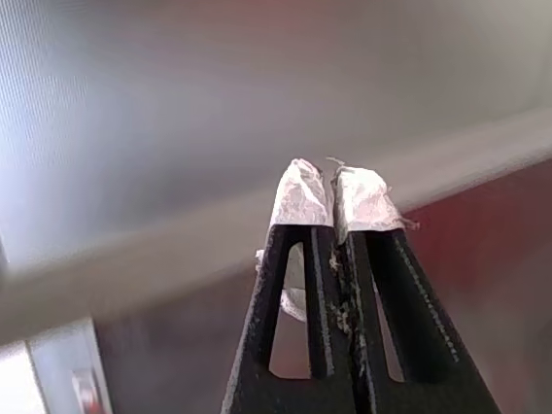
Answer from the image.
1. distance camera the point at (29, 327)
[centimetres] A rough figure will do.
Roughly 24 cm
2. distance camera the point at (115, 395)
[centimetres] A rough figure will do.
Roughly 66 cm
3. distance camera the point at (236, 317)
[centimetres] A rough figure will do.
Roughly 59 cm
